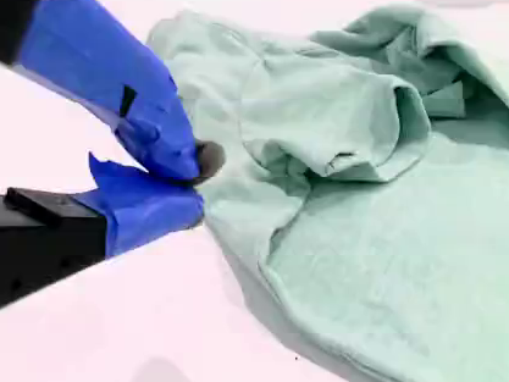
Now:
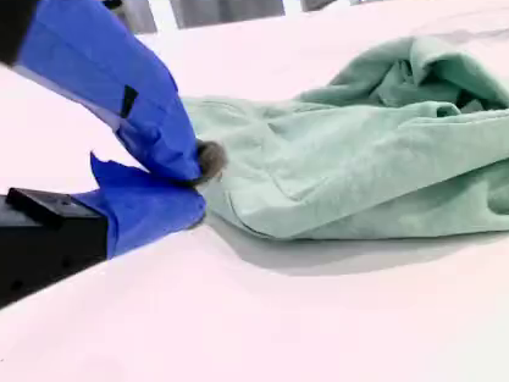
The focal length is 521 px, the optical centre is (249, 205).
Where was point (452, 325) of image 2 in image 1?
[410, 312]
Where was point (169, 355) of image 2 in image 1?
[147, 303]
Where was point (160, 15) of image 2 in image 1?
out of view
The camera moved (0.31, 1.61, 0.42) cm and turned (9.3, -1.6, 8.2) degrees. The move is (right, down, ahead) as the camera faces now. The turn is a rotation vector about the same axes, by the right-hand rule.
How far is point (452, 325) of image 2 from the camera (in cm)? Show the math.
In image 1: (410, 312)
Lens distortion: too large to triangulate
Depth ≈ 14.2 cm
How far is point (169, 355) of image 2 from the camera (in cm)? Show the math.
In image 1: (147, 303)
Lens distortion: too large to triangulate
Depth ≈ 15.8 cm
